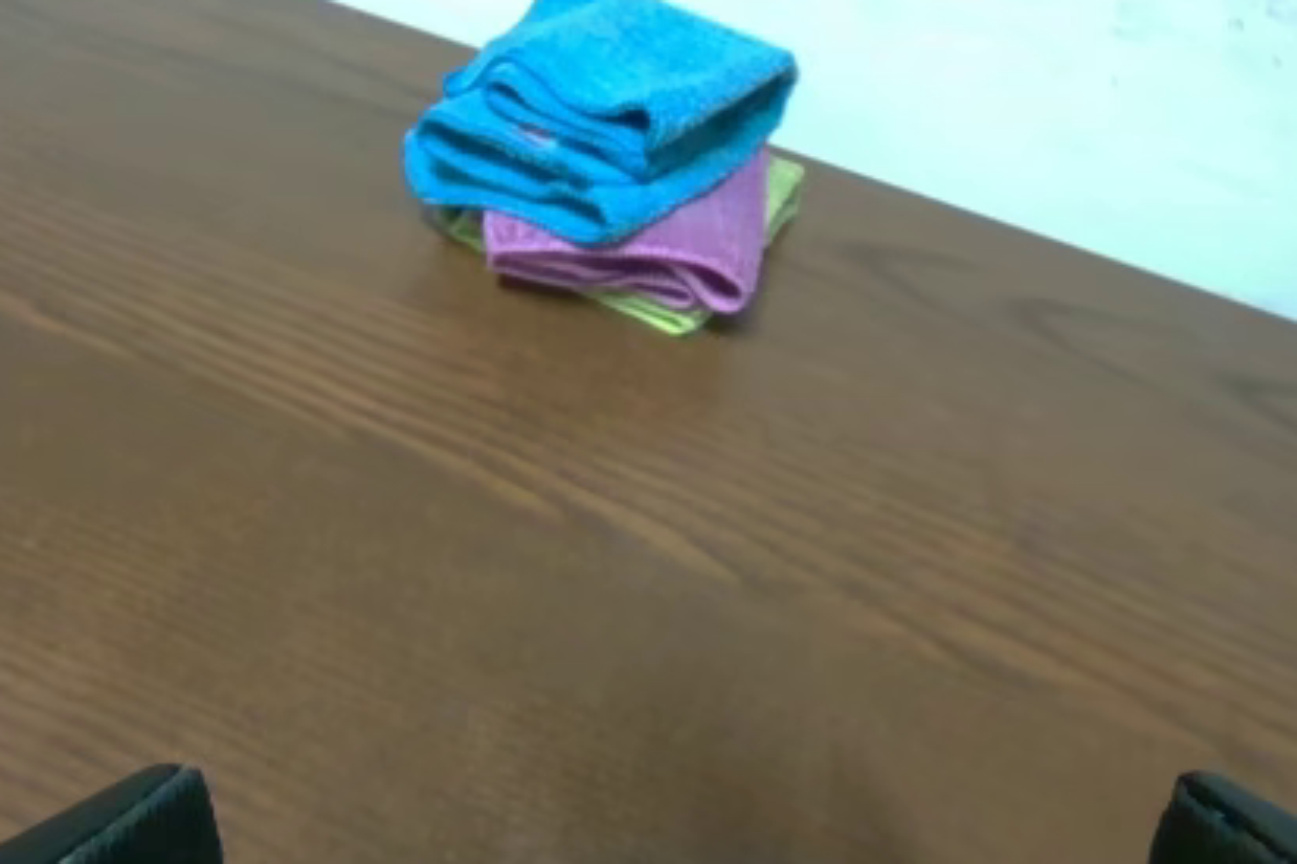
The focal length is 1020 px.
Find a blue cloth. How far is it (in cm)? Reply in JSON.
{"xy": [617, 102], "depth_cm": 38.4}
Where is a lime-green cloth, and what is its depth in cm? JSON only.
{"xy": [679, 322], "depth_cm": 42.2}
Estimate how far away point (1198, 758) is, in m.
0.314
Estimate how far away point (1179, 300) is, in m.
0.562
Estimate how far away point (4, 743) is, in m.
0.237
